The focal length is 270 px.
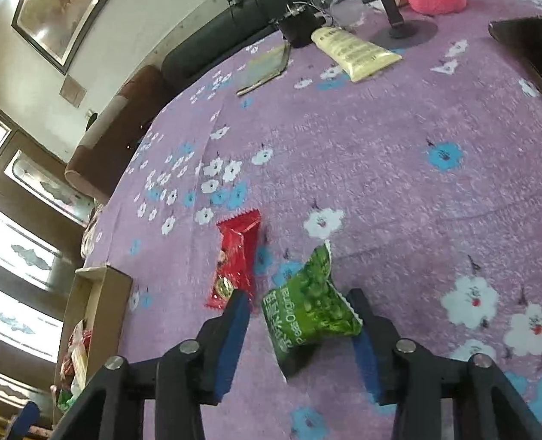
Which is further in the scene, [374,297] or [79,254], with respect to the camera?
[79,254]

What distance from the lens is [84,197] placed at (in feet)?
8.98

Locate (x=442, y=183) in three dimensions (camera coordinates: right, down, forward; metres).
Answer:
(0.088, -0.019, 0.115)

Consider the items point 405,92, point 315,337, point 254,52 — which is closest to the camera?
point 315,337

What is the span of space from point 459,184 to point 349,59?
6.50 inches

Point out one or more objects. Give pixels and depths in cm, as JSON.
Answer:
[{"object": "phone stand", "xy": [401, 28], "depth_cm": 20.6}, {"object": "cream tube", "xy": [356, 52], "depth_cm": 20.3}, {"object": "purple flowered tablecloth", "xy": [427, 216], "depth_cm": 11.3}, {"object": "flat pouch", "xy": [264, 68], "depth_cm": 34.1}, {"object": "green pea packet", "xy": [312, 309], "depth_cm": 9.2}, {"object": "red snack packet", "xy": [238, 257], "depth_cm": 16.5}]

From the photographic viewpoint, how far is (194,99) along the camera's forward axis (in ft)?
1.64

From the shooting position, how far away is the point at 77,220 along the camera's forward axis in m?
2.61

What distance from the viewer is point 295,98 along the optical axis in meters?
0.25

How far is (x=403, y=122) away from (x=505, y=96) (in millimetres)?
77

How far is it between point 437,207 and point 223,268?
0.430ft

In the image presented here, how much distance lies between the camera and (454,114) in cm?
12.6

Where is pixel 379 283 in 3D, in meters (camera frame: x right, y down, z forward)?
(0.051, 0.030, 0.115)

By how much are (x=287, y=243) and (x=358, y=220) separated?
47 millimetres

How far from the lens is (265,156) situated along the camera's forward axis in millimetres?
222

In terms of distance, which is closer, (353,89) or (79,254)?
(353,89)

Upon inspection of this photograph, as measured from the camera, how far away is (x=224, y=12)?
42.68 inches

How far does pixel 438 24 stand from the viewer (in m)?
0.18
